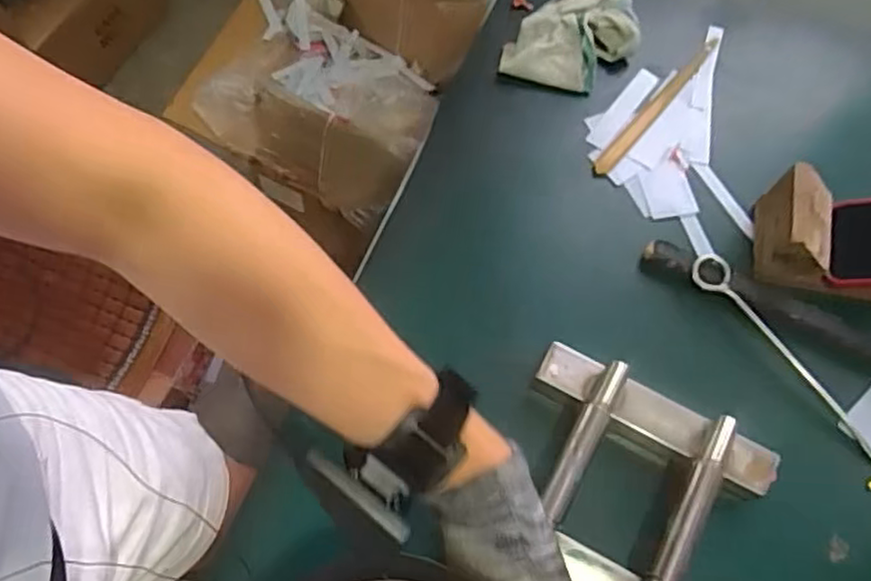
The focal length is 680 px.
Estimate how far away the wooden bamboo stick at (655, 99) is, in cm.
68.0
